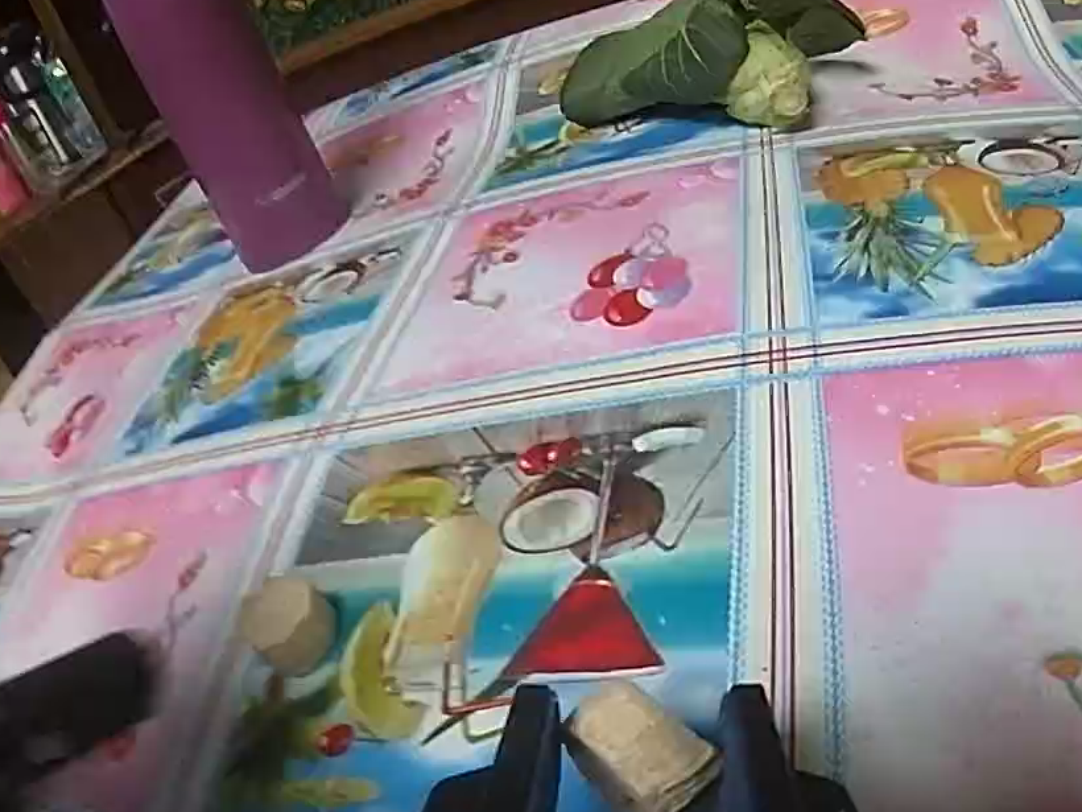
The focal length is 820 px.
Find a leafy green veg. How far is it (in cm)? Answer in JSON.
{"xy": [707, 34], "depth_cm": 30.1}
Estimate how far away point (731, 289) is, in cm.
24.1
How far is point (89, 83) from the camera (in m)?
1.12
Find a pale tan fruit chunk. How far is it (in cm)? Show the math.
Pixel: (639, 754)
Edges: (603, 794), (669, 711)
Size in pixels = sqrt((669 - 603)^2 + (794 - 711)^2) = 106 px
Physical size ≈ 1.7 cm
Depth = focal length * physical size / size in pixels = 820 * 1.7 / 106 = 13.2 cm
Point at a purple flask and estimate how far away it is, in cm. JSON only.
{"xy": [207, 77], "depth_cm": 30.1}
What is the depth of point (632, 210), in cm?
29.6
